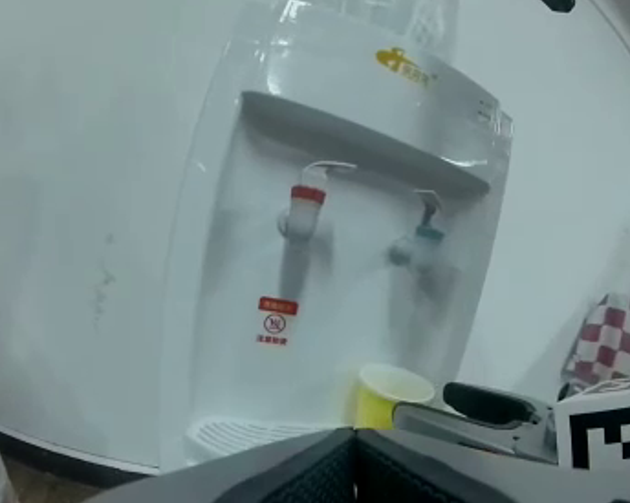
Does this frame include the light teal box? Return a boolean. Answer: False
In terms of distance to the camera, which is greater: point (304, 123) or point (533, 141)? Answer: Point (533, 141)
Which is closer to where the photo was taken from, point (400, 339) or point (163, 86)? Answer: Point (400, 339)
